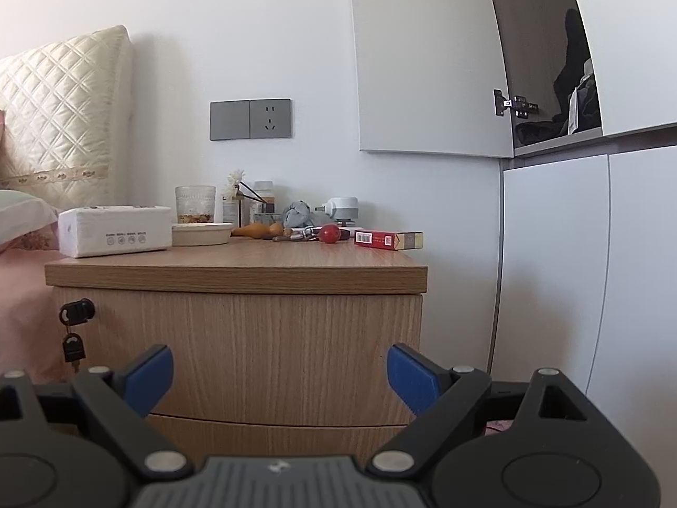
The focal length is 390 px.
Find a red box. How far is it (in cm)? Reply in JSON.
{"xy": [387, 238], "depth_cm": 47.4}
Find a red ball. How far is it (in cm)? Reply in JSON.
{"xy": [331, 233], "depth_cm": 57.4}
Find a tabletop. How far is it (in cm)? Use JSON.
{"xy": [237, 266], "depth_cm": 35.4}
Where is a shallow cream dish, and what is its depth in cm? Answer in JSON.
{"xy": [201, 233], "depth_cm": 56.2}
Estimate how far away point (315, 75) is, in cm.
76.1
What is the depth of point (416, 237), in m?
0.480
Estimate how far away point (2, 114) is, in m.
0.675
